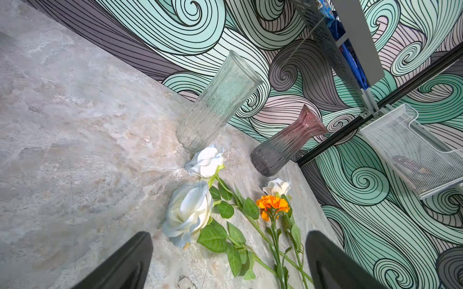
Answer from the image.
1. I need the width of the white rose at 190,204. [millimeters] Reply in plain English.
62 millimetres, roughly.
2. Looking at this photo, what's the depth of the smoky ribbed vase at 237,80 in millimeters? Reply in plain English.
Approximately 279 millimetres.
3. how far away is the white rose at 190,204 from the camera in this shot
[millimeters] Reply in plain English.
Approximately 220 millimetres.
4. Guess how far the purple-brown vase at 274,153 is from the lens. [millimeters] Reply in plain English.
491 millimetres, roughly.
